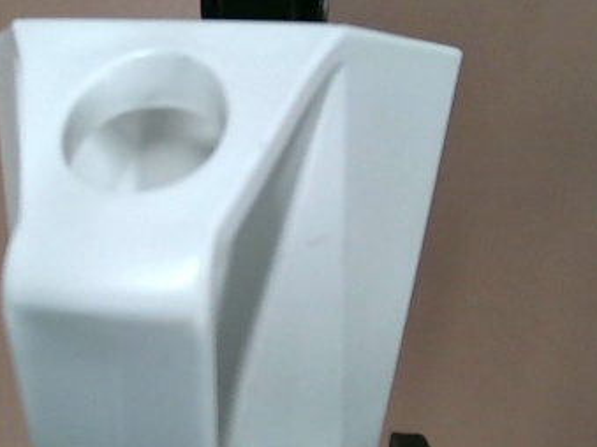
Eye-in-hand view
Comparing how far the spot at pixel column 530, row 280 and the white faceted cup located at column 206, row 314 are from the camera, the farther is the spot at pixel column 530, row 280.
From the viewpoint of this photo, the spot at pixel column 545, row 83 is 57.9 cm away.
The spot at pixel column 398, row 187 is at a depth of 16.1 cm.
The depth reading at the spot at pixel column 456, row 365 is 55.1 cm.
